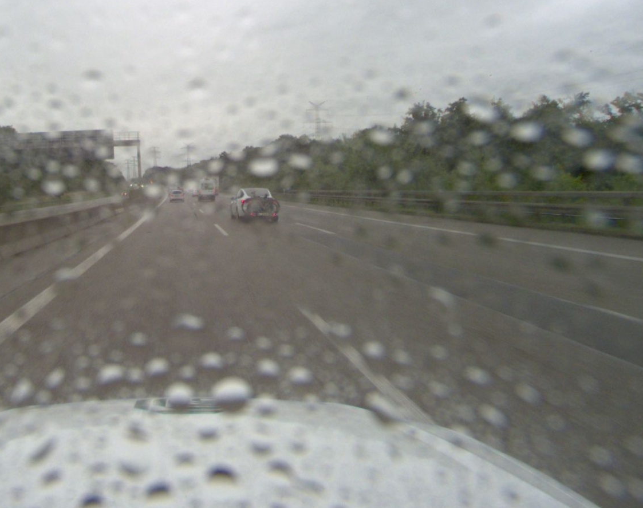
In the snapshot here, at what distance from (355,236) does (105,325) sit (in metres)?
12.6

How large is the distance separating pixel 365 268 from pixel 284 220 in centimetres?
1316

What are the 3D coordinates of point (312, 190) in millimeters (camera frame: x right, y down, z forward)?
(-1539, -7372, 67049)

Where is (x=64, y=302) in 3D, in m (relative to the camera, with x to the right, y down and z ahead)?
(-3.51, 0.71, 7.13)

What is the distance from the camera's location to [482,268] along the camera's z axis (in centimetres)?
1128

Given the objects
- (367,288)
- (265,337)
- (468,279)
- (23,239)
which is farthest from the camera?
(23,239)

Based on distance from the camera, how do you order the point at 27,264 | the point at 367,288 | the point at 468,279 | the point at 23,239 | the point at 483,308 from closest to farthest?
1. the point at 483,308
2. the point at 367,288
3. the point at 468,279
4. the point at 27,264
5. the point at 23,239

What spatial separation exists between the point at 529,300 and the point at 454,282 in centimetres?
160

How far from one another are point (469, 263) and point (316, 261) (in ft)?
9.29

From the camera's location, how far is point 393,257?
509 inches

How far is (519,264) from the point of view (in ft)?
39.7

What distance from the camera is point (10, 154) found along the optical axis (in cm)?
5766

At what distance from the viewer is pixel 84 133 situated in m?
59.9

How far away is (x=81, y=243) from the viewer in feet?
52.7

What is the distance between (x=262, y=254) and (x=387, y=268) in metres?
3.23

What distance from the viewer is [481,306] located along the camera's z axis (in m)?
7.83

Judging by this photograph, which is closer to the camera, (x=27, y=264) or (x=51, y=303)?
(x=51, y=303)

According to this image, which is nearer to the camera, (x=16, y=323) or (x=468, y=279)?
(x=16, y=323)

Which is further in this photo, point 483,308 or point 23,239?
point 23,239

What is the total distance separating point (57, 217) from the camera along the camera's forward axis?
1790 centimetres

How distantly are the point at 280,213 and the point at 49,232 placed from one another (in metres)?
10.1

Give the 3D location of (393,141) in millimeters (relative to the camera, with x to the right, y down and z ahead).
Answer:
(6078, -10483, 54505)

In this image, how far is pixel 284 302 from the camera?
770 cm
